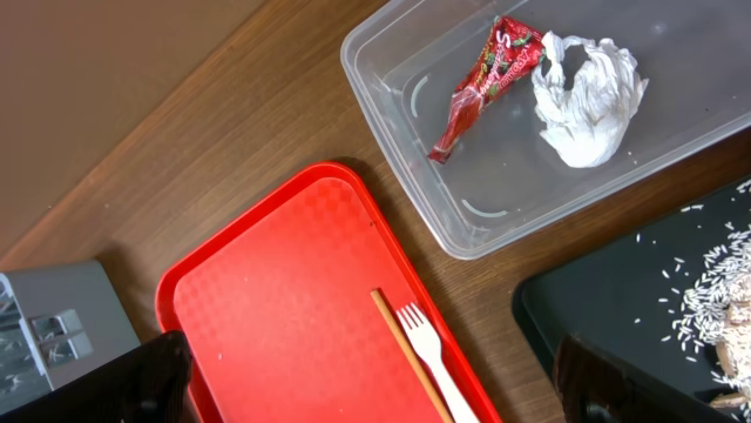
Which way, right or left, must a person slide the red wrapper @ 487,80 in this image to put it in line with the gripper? left
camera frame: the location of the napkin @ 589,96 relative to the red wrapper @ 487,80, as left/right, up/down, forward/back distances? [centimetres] right: 6.5 cm, down: 2.6 cm, back: 4.1 cm
